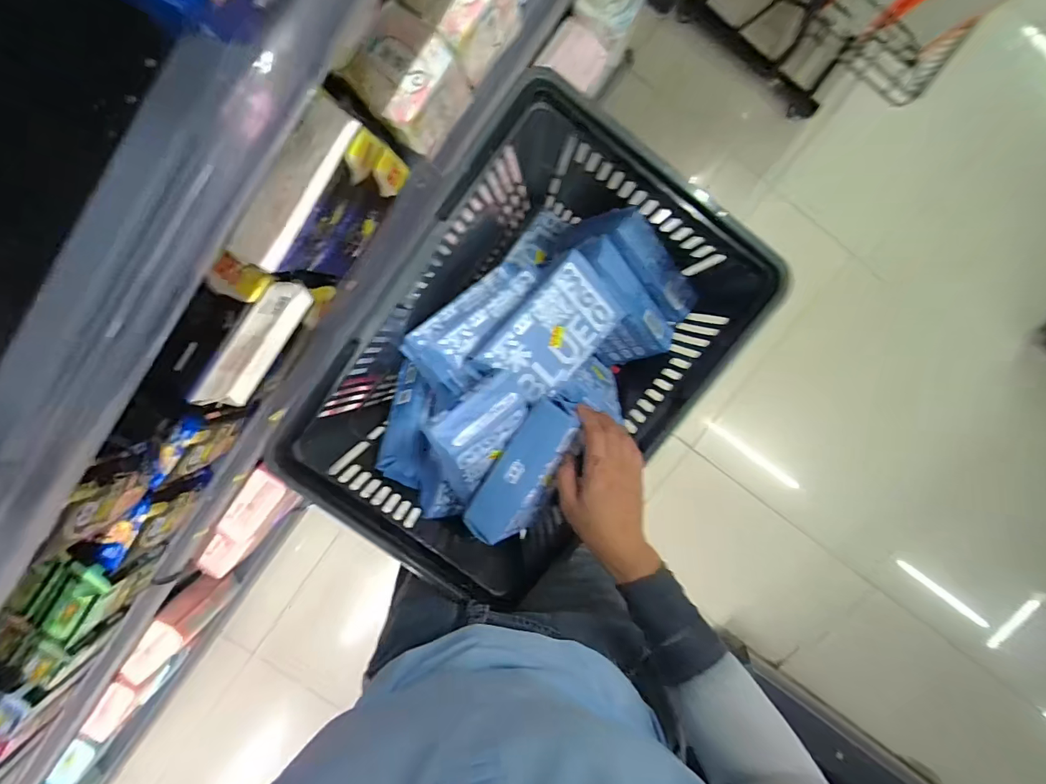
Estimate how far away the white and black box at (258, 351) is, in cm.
52.3
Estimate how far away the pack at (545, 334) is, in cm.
48.1
